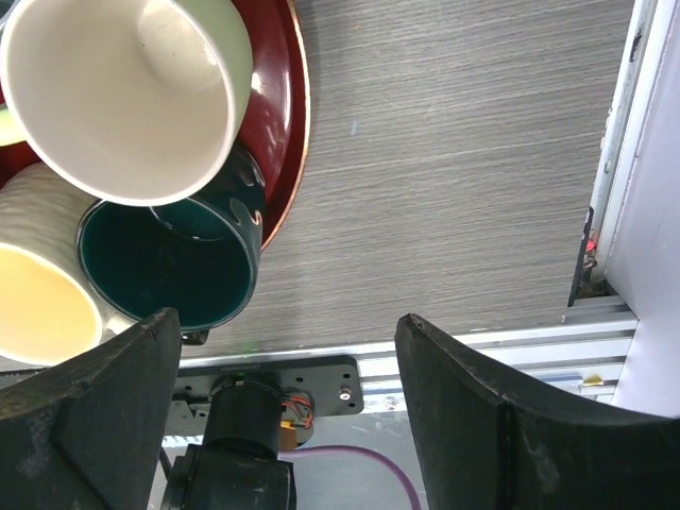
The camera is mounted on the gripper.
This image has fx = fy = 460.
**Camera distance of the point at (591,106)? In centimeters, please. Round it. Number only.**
27

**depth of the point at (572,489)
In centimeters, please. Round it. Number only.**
6

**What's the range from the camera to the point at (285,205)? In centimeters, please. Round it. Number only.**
27

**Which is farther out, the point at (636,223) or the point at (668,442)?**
point at (636,223)

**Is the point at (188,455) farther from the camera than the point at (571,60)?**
yes

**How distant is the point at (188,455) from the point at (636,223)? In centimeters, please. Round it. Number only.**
36

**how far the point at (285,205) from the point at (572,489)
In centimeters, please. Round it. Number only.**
22

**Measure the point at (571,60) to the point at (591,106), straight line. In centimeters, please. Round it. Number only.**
3

